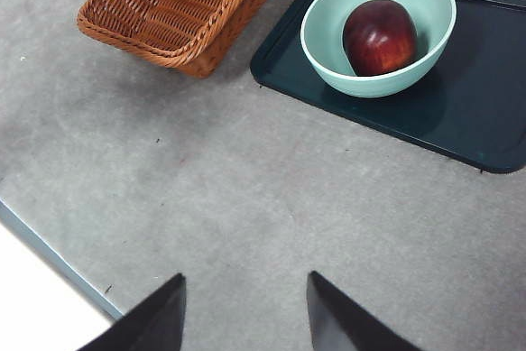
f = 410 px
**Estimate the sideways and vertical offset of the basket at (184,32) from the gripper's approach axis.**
left: 7.0 centimeters; up: 7.0 centimeters

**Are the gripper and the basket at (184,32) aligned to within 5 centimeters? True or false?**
false

